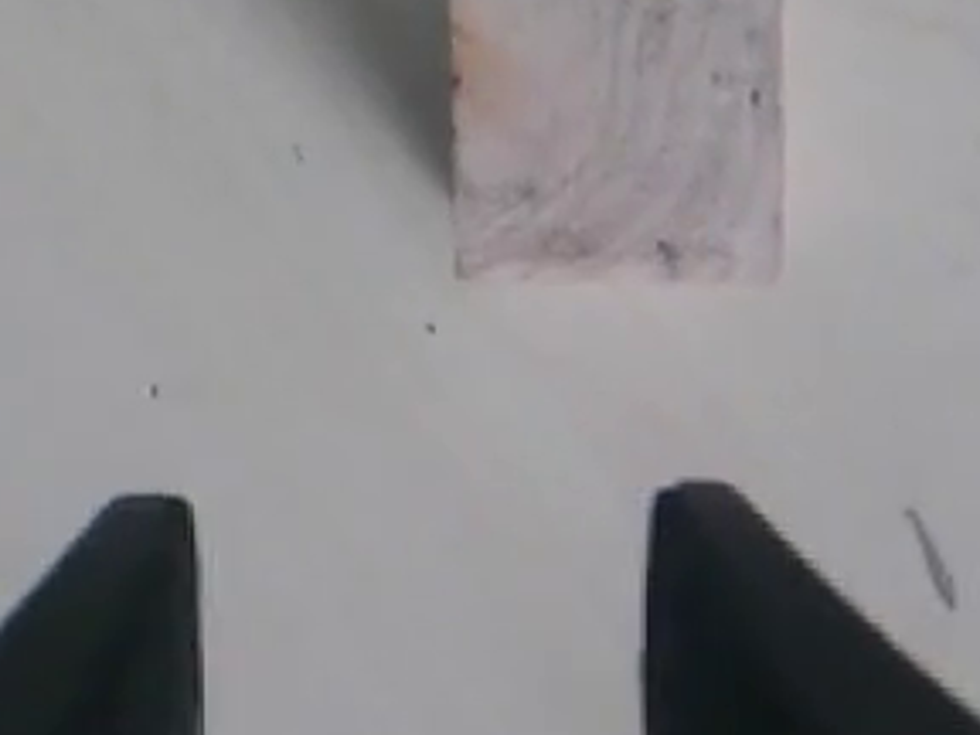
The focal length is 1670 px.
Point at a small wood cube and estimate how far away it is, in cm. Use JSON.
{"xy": [617, 69], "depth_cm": 19.8}
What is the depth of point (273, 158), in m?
0.25
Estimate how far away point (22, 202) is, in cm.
25.5
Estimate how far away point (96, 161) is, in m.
0.25
